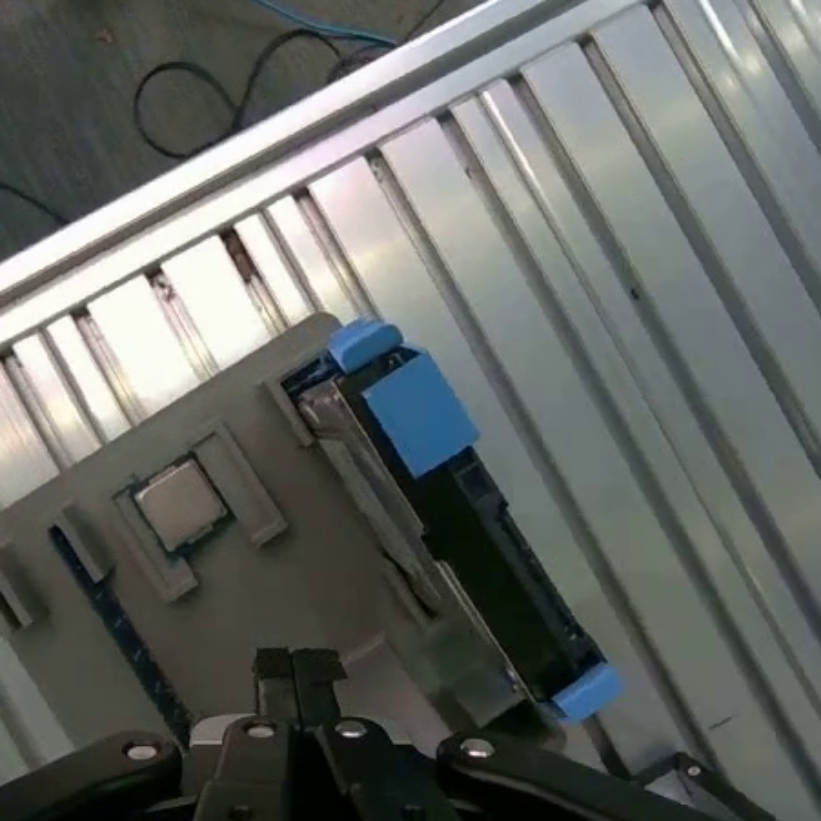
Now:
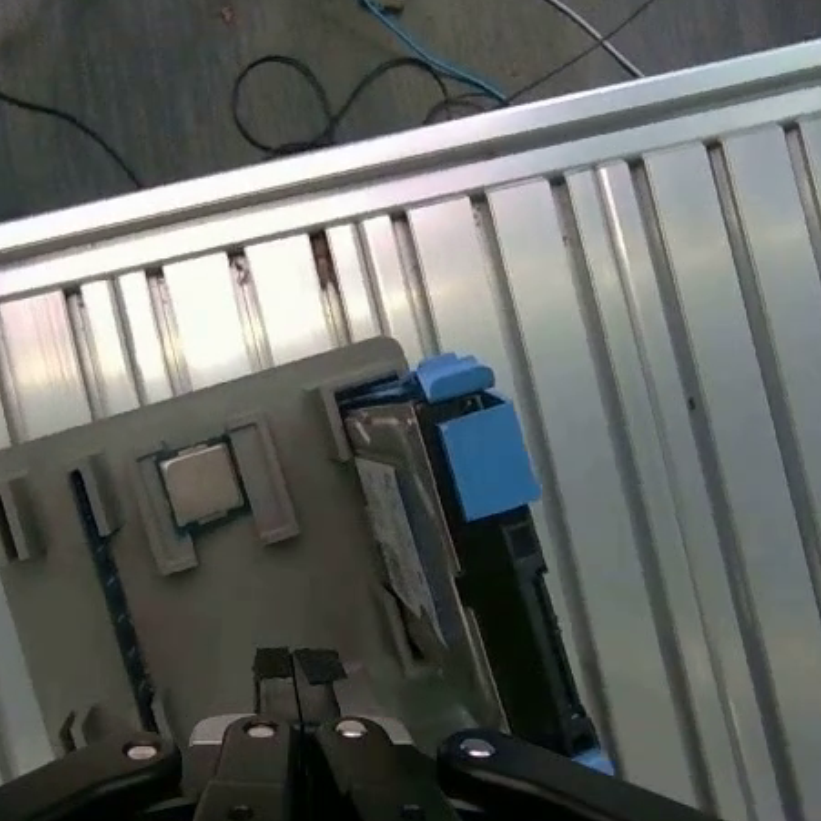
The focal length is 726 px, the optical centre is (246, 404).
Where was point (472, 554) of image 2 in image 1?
[429, 509]
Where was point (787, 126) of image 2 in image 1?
[651, 3]
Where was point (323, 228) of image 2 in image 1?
[231, 225]
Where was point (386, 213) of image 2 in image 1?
[288, 194]
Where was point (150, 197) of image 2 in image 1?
[62, 238]
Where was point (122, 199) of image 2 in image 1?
[37, 247]
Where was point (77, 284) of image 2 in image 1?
[9, 345]
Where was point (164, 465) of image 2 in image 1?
[139, 496]
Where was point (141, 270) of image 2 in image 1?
[66, 314]
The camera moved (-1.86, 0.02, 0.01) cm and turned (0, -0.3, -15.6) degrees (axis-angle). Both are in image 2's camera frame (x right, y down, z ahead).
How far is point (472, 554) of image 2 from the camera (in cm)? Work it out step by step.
Match in image 1: (429, 509)
Lens distortion: small
Corrected for the turn = (429, 509) rotated by (0, 0.3, 15.6) degrees = (398, 555)
Disparity in x = 398 - 472 = -74 px
Pixels from centre = 398 - 246 = 152 px
Depth = (focal length · move right - pixels from centre · move ahead) / disparity = (726 · (-1.86) - 152 · 0.01) / (-74) = (-1350.36 - 1.52) / (-74) = -1351.88 / (-74) = 18.3 cm
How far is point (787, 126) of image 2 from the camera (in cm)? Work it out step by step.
Match in image 1: (651, 3)
Lens distortion: too large to triangulate
Depth ≈ 35.3 cm
